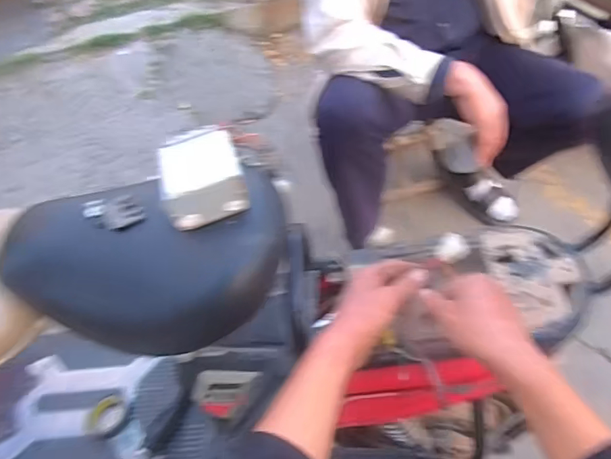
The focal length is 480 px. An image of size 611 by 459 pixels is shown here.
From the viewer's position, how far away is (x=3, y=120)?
5.249ft

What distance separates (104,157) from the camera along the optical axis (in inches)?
63.91

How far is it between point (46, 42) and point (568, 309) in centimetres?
188.6

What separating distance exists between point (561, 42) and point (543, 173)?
0.385m

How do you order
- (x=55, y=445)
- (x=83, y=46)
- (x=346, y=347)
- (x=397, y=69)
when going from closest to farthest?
(x=346, y=347) < (x=55, y=445) < (x=397, y=69) < (x=83, y=46)

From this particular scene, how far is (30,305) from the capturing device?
50.3cm

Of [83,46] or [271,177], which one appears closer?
[271,177]

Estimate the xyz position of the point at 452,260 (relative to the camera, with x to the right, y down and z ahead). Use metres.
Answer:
(0.161, 0.034, 0.509)

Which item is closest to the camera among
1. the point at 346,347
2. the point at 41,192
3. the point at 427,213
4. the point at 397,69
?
the point at 346,347

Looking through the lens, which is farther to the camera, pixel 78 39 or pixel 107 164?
pixel 78 39

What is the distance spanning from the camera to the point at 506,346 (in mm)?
397

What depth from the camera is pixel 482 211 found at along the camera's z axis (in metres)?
1.313

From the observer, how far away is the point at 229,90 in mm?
1807

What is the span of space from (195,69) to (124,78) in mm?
253

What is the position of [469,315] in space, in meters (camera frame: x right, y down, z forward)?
(0.151, 0.078, 0.429)

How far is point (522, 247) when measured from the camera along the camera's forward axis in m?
0.570

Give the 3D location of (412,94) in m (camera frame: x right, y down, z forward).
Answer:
(0.203, -0.253, 0.873)

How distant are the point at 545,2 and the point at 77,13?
1.806 m

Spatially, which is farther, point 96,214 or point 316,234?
point 316,234

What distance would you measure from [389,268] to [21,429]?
638mm

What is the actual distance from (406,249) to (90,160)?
4.332 feet

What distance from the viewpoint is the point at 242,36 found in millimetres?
1920

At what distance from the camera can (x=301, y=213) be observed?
1.802 m
